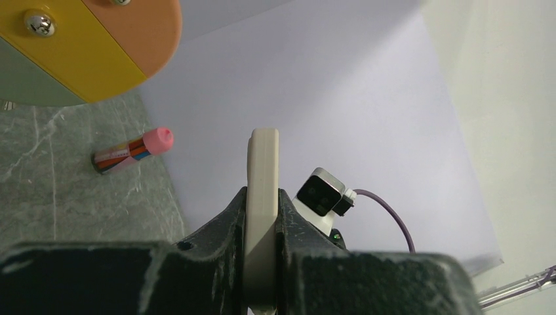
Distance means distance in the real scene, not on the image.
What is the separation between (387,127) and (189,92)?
60.0 cm

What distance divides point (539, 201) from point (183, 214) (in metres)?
1.122

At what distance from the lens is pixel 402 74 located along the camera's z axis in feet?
2.788

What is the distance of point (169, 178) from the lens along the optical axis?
0.764 meters

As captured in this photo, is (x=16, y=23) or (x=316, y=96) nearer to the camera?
(x=16, y=23)

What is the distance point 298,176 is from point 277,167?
2.369ft

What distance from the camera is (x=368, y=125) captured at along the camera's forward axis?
0.843 m

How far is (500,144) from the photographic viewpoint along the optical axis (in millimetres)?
898

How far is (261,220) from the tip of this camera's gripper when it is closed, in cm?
4.9

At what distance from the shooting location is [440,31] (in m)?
0.881

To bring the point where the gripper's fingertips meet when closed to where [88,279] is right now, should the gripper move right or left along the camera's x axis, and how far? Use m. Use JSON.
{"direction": "left", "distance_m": 0.016}

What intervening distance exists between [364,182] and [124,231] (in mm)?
637

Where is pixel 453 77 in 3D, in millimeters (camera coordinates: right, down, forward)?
(555, -256, 883)

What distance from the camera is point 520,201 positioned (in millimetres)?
909

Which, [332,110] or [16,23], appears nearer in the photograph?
[16,23]

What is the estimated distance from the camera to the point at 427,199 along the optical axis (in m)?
0.859

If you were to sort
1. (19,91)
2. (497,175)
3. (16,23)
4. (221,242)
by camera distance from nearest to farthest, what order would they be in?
(221,242)
(16,23)
(19,91)
(497,175)

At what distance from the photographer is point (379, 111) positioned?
845 mm

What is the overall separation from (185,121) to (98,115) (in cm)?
30.9

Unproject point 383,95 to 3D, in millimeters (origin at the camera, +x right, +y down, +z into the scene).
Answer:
(318, -191, 846)

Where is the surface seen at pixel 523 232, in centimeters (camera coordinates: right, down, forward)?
(80.3, 23.9, 91.2)

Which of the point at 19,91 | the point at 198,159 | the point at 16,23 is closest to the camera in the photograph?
the point at 16,23

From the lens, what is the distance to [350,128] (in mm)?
840

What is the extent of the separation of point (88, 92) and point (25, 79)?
5.6cm

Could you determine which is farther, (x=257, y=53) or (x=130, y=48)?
(x=257, y=53)

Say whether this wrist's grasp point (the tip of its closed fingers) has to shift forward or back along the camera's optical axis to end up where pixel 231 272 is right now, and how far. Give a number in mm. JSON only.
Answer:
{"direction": "back", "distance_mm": 75}

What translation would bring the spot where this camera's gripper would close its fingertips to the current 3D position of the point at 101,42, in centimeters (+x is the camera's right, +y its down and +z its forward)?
(-17.4, -13.6, 13.8)
